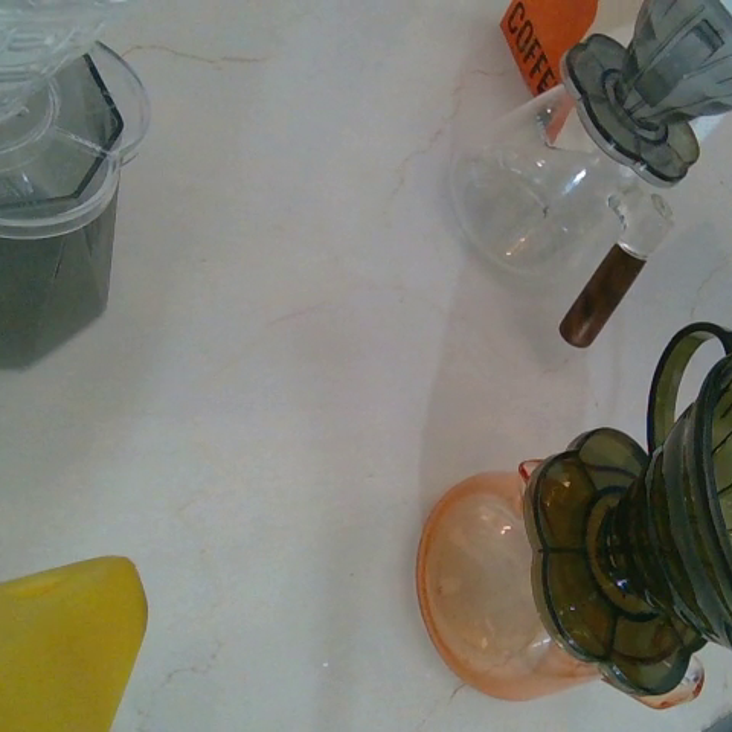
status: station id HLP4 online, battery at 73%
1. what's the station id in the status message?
HLP4
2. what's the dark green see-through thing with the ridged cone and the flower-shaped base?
a coffee dripper
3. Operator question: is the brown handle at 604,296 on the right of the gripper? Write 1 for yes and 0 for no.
1
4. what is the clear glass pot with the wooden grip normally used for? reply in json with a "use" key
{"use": "holding and serving brewed coffee"}
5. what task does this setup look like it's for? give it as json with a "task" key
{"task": "making pour-over coffee"}
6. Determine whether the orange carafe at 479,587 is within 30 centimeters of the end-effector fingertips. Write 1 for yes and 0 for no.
1
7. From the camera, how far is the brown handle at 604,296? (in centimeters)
33.3
